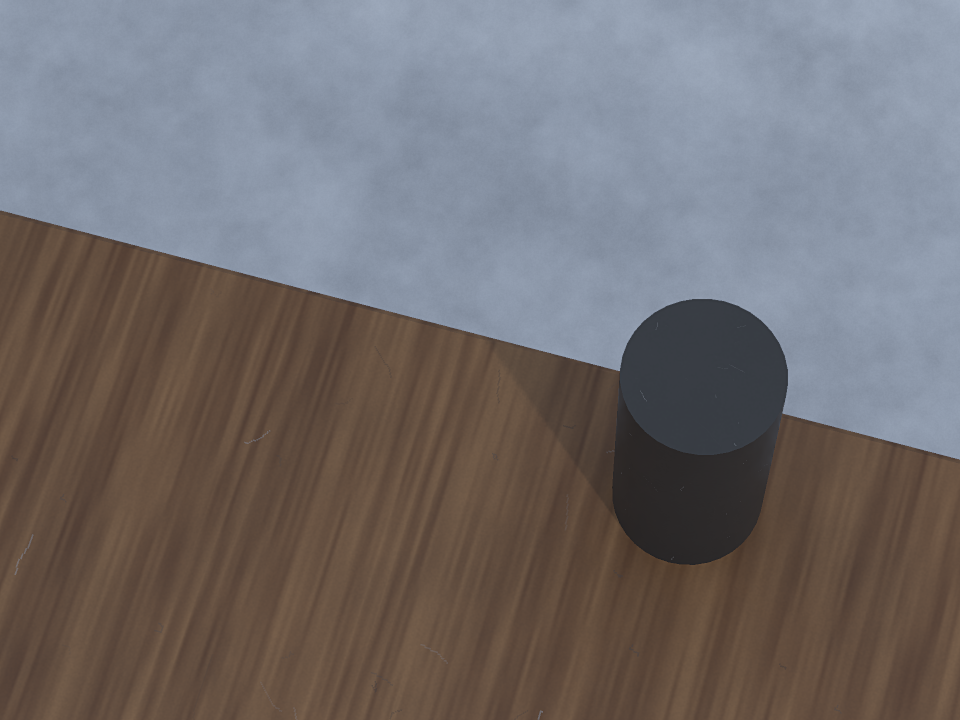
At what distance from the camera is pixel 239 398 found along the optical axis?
0.79 metres

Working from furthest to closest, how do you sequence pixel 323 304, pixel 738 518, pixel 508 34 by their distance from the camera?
pixel 508 34, pixel 323 304, pixel 738 518

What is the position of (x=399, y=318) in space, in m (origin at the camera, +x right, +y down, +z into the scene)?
(-0.023, -0.012, 0.799)

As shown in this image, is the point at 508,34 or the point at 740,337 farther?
the point at 508,34

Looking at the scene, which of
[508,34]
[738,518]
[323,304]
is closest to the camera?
[738,518]

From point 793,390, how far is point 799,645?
3.073 feet

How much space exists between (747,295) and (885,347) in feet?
0.29

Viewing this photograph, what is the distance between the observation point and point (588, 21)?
5.860 feet

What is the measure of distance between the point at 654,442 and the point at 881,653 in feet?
0.36

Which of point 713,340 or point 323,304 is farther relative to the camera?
point 323,304

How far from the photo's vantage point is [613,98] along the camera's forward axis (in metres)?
1.77

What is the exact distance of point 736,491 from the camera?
2.365ft

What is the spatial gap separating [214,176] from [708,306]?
3.533 feet

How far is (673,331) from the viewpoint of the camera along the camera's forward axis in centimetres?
70.0

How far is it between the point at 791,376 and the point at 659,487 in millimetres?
986

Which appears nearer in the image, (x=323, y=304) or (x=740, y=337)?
(x=740, y=337)

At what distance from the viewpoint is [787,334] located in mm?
1704

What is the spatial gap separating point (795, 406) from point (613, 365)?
11.2 centimetres

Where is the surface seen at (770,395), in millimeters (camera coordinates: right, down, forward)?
(71, 9, 694)

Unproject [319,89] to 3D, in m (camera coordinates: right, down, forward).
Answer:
(-0.101, -0.170, 1.773)

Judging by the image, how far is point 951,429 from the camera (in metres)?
1.68

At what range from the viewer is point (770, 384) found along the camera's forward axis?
2.279 ft

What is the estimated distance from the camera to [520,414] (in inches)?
31.02
